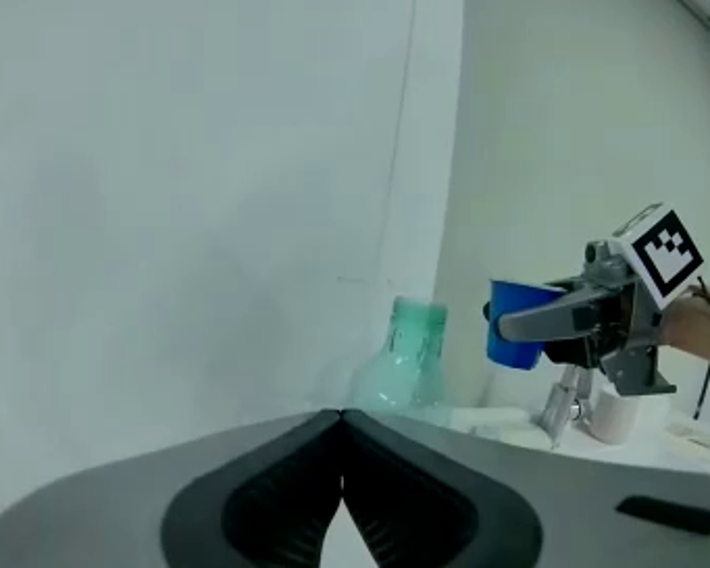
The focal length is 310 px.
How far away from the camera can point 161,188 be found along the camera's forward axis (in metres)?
0.418

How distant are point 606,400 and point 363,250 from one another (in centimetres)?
54.5

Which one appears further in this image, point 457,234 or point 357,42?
point 457,234

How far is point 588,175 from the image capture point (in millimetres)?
681

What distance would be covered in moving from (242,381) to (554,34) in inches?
44.49

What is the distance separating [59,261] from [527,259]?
924 mm

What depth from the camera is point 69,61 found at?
1.193 ft

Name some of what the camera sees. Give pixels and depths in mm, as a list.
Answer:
- jar (407, 354): 353 mm
- cup (517, 346): 257 mm

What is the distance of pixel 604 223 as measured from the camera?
70.1 cm

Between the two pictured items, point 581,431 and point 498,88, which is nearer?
point 581,431

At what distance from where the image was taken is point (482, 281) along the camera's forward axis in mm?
649

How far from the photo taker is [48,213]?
391 mm

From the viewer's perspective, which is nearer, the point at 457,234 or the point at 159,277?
the point at 159,277

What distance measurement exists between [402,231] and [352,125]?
0.183m

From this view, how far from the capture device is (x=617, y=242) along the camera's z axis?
217mm

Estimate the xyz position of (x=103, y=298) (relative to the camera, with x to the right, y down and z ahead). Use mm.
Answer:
(-402, 30, 420)

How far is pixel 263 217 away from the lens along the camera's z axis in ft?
1.457

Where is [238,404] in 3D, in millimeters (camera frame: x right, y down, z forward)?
(-181, 193, 465)
